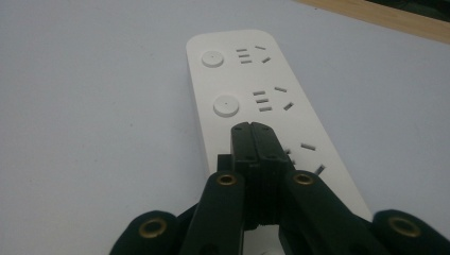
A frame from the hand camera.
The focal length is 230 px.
Can I get the width of the round button at [225, 103], in cm?
=> 1.4 cm
